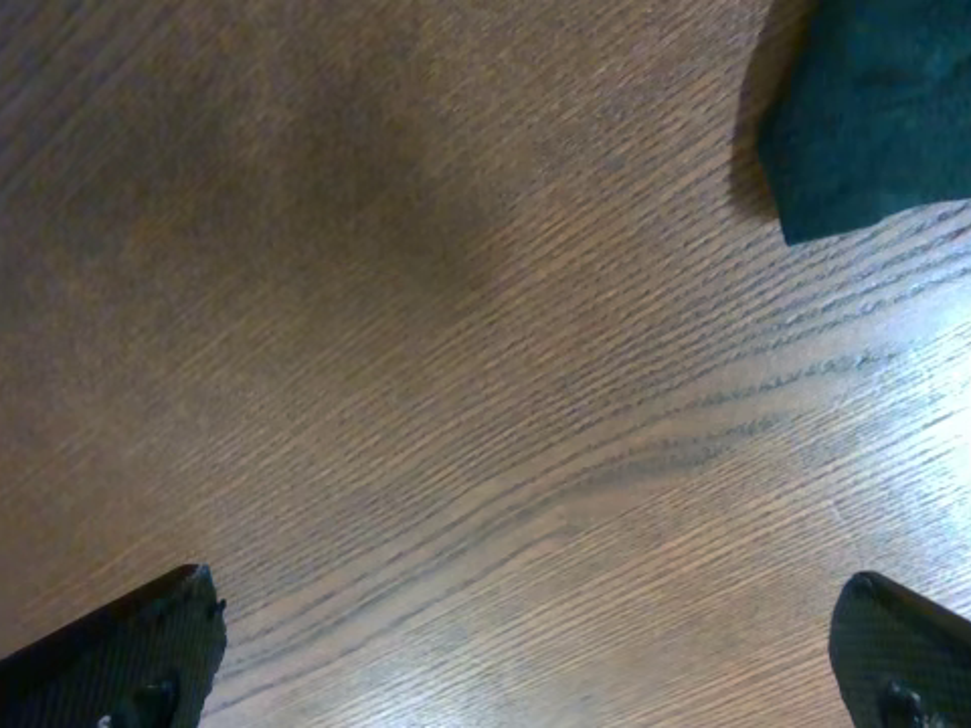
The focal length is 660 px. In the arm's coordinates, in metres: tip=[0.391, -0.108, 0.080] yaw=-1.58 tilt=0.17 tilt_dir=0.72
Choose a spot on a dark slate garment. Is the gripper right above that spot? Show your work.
Dark slate garment: pixel (957, 100)
Where the gripper would land: (564, 393)
Gap right in the picture ≈ 0.084 m
Gap up in the picture ≈ 0.074 m
Picture right, in the arm's axes = (cos(yaw), sin(yaw)) = (cos(-1.58), sin(-1.58)) = (-0.009, -1.000)
Picture up, in the arm's axes = (-sin(yaw), cos(yaw)) = (1.000, -0.009)
Move = gap right · picture right + gap up · picture up = 0.084 · (-0.009, -1.000) + 0.074 · (1.000, -0.009) = (0.073, -0.085) m
Target = tip + move = (0.391, -0.108) + (0.073, -0.085) = (0.464, -0.193) m
Length of the move = √(0.073² + (-0.085)²) = 0.112 m
Lined up (within 0.02 m)? 0.112 ≥ 0.02, so no
